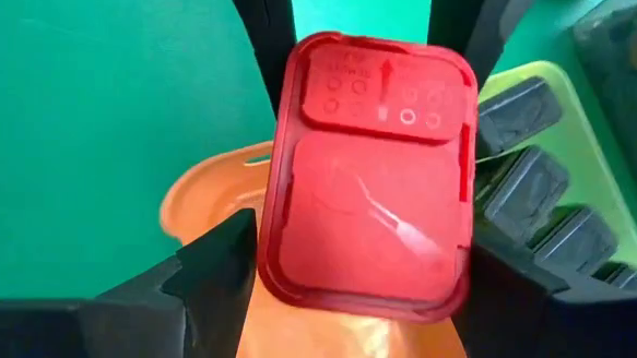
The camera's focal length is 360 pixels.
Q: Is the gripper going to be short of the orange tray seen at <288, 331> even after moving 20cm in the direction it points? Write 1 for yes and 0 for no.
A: 0
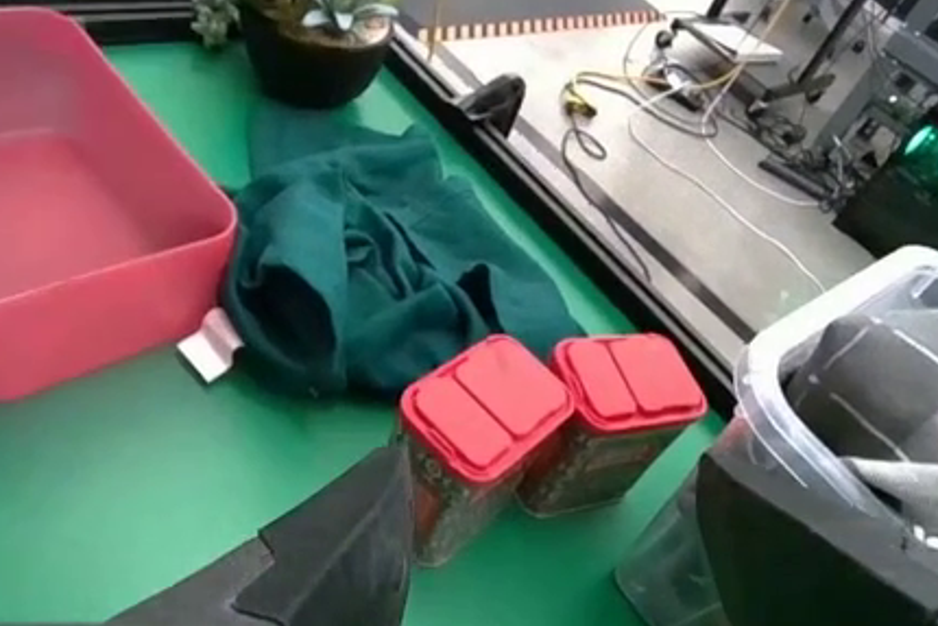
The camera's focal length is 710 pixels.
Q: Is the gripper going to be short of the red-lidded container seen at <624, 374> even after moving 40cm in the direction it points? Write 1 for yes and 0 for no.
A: 0
